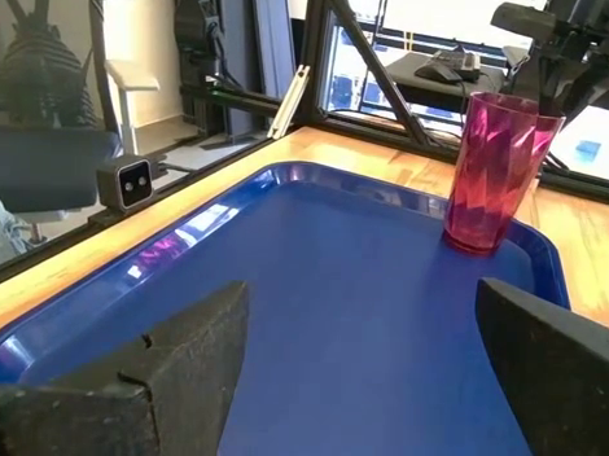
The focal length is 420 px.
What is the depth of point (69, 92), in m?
1.27
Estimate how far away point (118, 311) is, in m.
0.32
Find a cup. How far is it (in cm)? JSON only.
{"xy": [508, 132], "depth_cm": 38.9}
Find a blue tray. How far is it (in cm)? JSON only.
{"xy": [367, 380], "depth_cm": 29.5}
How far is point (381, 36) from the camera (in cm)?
307.4
